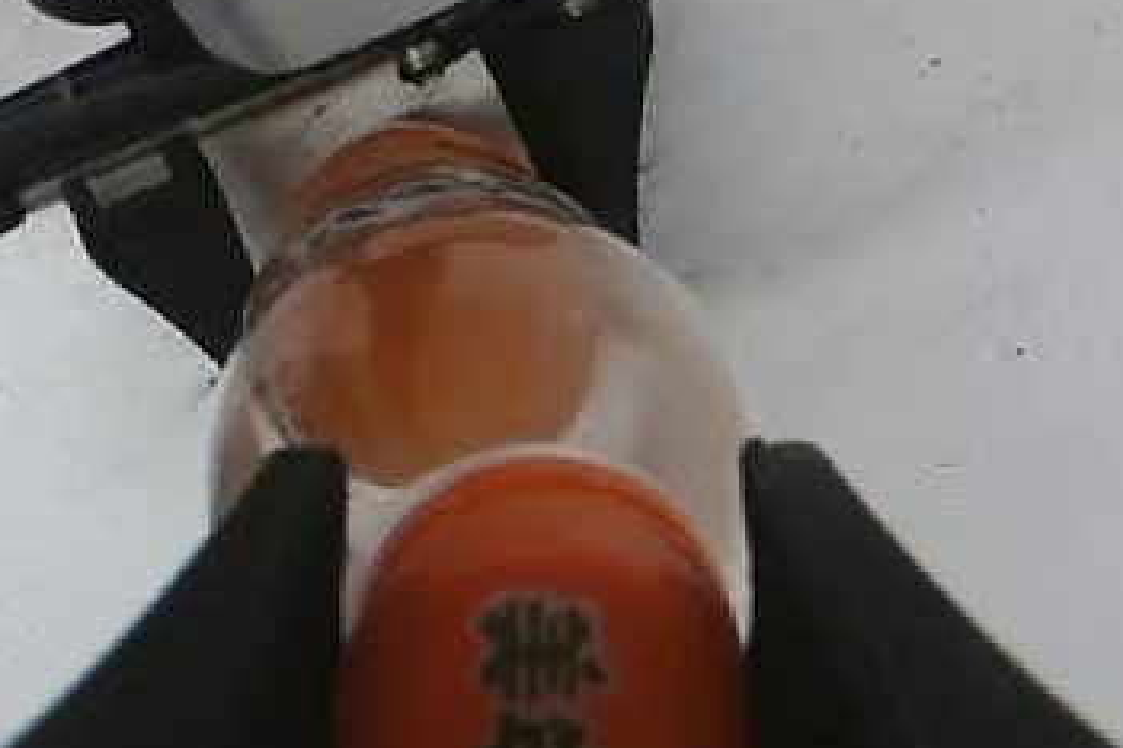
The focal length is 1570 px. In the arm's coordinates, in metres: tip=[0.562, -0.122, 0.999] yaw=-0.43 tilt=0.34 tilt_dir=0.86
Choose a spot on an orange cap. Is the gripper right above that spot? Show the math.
Orange cap: at (542, 701)
Where the gripper would land: (549, 579)
Offset right in the picture ≈ -0.002 m
Offset up in the picture ≈ -0.002 m
Picture right, in the arm's axes = (cos(yaw), sin(yaw)) = (cos(-0.43), sin(-0.43)) = (0.909, -0.417)
Picture up, in the arm's axes = (-sin(yaw), cos(yaw)) = (0.417, 0.909)
Move = offset right × picture right + offset up × picture up = -0.002 × (0.909, -0.417) + (-0.002) × (0.417, 0.909) = (-0.003, -0.001) m
New position = tip + move = (0.562, -0.122) + (-0.003, -0.001) = (0.559, -0.123) m
Length of the move = √((-0.003)² + (-0.001)²) = 0.003 m
Lined up (within 0.02 m)? 0.003 < 0.02, so yes
